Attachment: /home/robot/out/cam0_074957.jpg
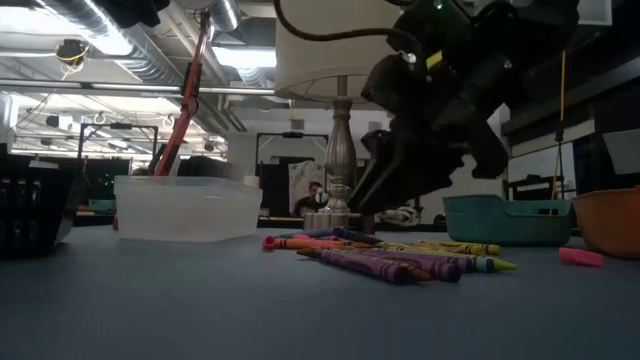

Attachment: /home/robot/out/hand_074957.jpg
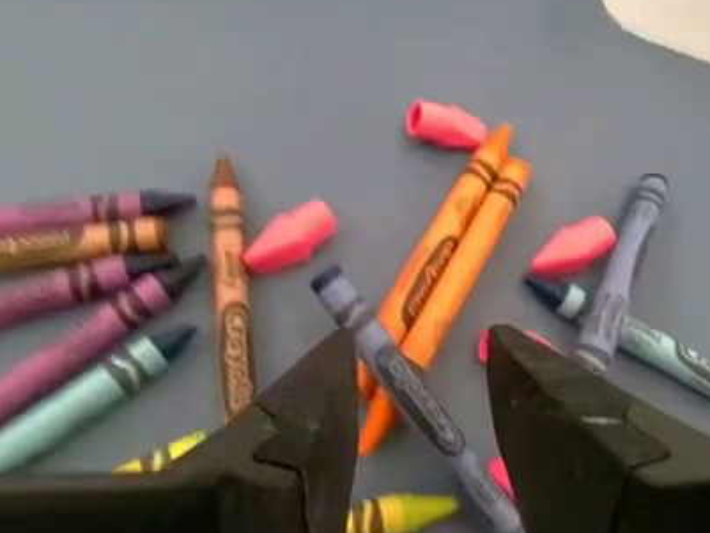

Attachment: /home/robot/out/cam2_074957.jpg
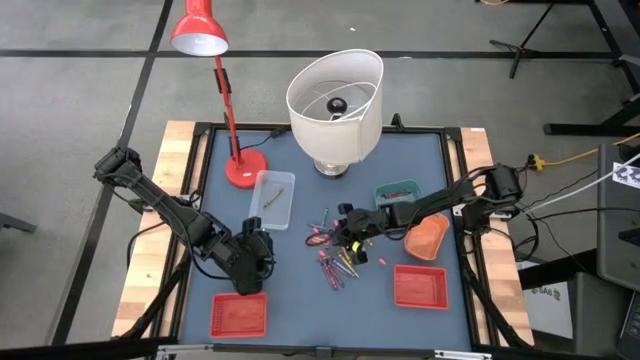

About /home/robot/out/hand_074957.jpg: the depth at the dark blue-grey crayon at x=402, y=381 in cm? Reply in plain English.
Roughly 12.8 cm.

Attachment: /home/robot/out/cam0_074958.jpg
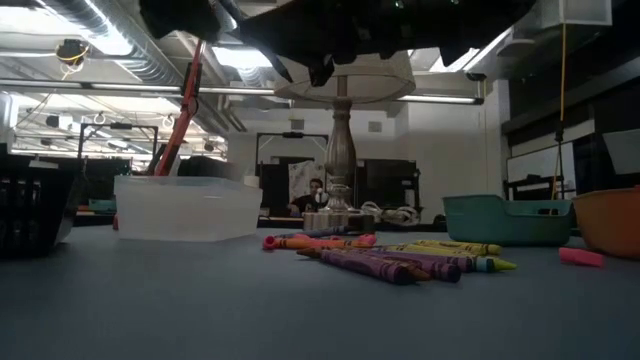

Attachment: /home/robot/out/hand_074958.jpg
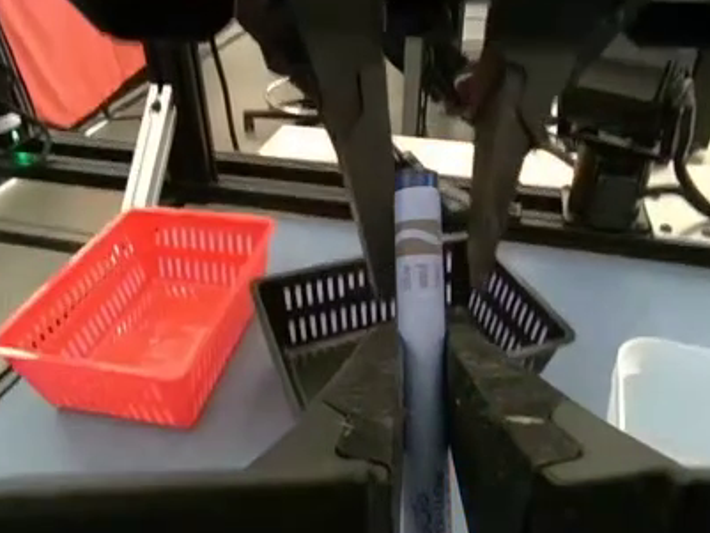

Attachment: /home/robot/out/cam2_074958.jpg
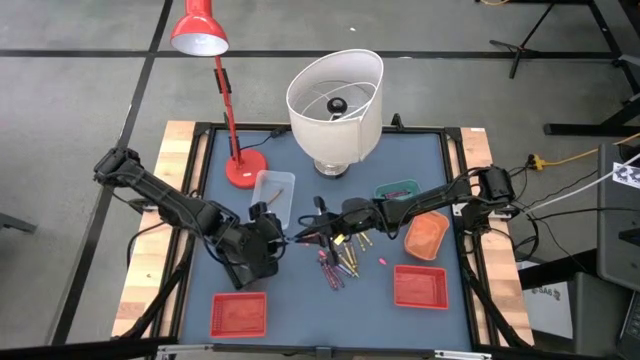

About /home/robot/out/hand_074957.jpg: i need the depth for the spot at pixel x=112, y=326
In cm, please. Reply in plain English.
I'd say 13.4 cm.

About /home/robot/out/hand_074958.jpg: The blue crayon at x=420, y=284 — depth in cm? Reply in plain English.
Somewhere near 10.4 cm.

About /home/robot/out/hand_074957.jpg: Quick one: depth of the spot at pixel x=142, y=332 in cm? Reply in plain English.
About 14.0 cm from the camera.

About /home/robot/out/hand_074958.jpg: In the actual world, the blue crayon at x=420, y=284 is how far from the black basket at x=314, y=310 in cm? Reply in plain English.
About 26.6 cm.

